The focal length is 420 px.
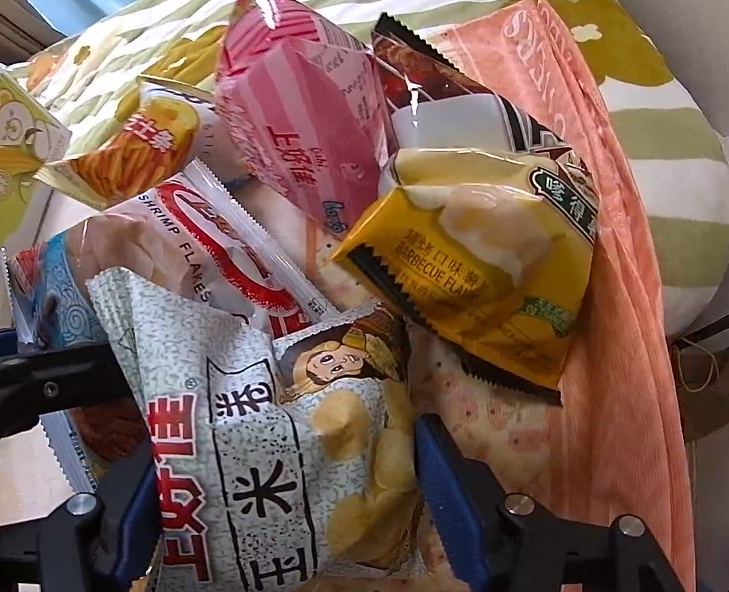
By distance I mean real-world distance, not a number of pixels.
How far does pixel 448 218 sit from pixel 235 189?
165 millimetres

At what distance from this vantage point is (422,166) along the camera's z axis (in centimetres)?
11.6

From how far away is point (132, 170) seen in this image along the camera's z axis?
0.170 m

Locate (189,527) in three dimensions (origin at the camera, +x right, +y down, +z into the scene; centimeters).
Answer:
(-3.7, 5.2, 7.6)

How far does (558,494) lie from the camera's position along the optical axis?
0.142 metres

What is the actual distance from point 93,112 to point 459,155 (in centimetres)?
85.6

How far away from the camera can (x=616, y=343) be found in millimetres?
116

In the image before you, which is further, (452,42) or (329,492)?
(452,42)

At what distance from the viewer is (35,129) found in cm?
26.4

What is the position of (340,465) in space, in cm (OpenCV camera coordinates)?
(-0.5, 4.1, 9.5)

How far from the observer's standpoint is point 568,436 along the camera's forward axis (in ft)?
0.490

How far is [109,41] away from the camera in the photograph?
749 millimetres

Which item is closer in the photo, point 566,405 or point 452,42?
point 566,405

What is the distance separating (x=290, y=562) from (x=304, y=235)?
0.521 feet

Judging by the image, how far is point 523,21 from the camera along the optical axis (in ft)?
0.703

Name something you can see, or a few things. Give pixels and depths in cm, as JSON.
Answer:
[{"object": "yellow barbecue bag", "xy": [479, 267], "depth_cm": 10.8}, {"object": "orange towel", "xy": [621, 260], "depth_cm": 12.1}, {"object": "grey speckled corn chip bag", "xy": [269, 463], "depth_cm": 8.8}]

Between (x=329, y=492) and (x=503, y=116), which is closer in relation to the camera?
(x=329, y=492)

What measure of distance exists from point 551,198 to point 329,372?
0.253 feet
